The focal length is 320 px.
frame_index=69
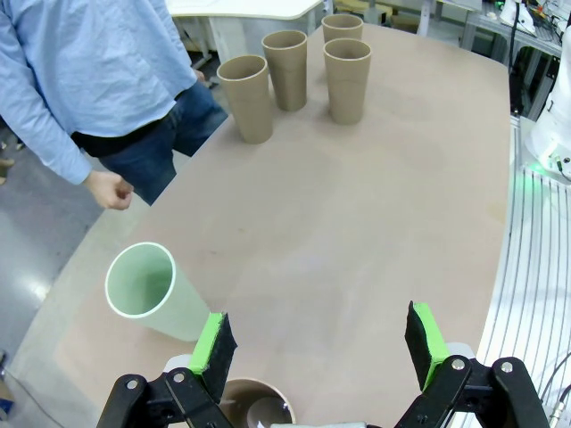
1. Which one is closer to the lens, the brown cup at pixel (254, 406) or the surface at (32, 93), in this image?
the brown cup at pixel (254, 406)
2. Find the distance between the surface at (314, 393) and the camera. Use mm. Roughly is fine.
approx. 378 mm
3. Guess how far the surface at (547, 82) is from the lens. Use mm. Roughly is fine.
approx. 1421 mm
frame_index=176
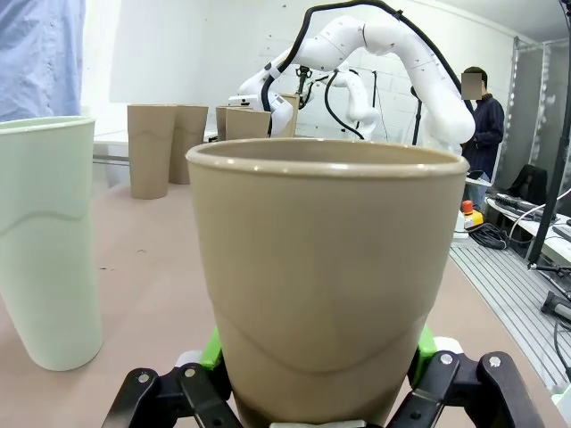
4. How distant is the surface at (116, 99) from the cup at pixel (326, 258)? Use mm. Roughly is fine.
approx. 2229 mm
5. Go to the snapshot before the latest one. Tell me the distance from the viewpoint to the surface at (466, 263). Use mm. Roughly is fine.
approx. 451 mm
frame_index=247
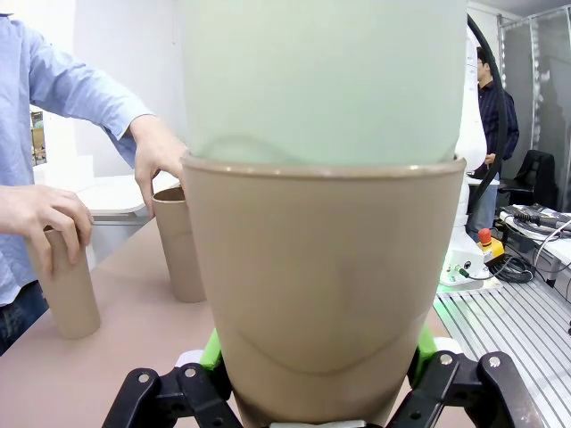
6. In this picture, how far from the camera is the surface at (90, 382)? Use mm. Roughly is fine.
approx. 286 mm
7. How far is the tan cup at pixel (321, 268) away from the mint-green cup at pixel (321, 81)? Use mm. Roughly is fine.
approx. 37 mm
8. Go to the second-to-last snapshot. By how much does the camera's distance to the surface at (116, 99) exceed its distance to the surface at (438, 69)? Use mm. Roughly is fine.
approx. 1073 mm
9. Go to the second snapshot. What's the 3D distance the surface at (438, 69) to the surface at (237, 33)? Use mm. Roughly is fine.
approx. 3008 mm
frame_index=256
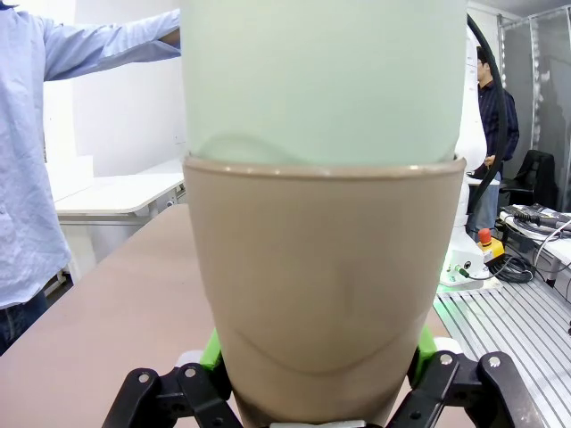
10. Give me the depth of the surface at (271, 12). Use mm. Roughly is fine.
approx. 51 mm
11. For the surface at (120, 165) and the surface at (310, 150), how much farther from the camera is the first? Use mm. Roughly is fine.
approx. 2068 mm
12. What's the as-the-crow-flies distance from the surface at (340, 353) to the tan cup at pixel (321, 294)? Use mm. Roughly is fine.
approx. 20 mm
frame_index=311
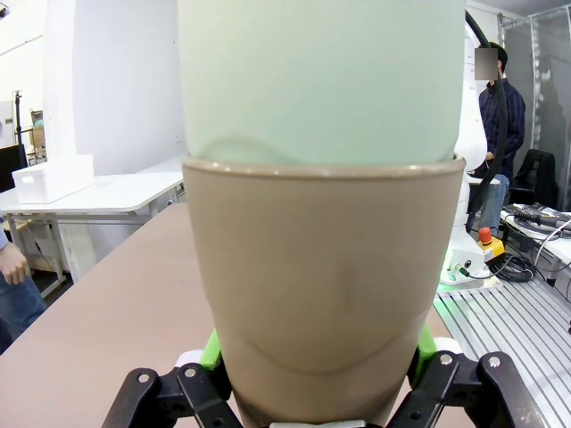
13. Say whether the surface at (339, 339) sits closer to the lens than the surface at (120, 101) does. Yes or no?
yes
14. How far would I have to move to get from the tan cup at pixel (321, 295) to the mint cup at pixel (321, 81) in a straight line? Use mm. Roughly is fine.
approx. 44 mm
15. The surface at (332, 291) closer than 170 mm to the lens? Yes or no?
yes
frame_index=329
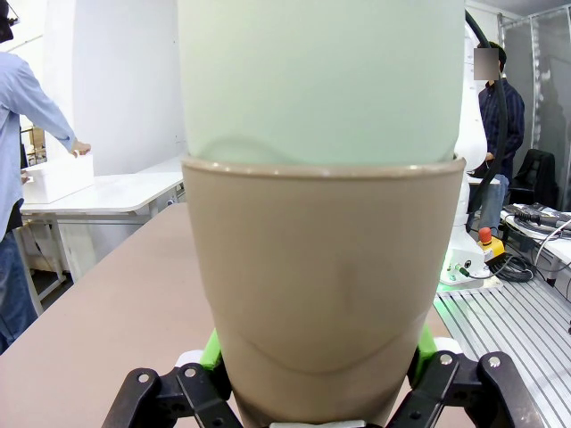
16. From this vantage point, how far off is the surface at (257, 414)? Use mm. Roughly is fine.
approx. 94 mm
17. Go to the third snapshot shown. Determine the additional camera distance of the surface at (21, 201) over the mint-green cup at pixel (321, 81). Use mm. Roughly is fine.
approx. 215 mm
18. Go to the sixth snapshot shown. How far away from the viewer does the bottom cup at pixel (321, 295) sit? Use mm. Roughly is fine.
approx. 69 mm
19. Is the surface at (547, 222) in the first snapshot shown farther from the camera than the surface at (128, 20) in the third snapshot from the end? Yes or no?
no
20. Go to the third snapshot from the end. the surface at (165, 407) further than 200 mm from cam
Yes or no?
no
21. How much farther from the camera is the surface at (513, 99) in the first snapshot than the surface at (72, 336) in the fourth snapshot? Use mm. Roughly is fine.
1393 mm
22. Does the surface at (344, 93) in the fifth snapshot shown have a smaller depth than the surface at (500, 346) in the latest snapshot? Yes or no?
yes
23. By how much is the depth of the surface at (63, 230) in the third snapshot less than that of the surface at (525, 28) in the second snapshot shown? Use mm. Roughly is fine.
2272 mm
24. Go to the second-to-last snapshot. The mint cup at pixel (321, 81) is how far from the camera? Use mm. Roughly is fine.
approx. 57 mm
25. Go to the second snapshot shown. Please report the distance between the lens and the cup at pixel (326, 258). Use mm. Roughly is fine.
approx. 63 mm
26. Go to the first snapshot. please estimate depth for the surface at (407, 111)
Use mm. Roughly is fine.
approx. 649 mm
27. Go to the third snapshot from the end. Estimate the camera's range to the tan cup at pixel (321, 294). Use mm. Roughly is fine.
approx. 69 mm
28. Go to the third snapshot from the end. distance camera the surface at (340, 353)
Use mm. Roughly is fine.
approx. 76 mm
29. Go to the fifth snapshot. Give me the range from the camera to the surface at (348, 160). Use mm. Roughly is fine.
approx. 61 mm
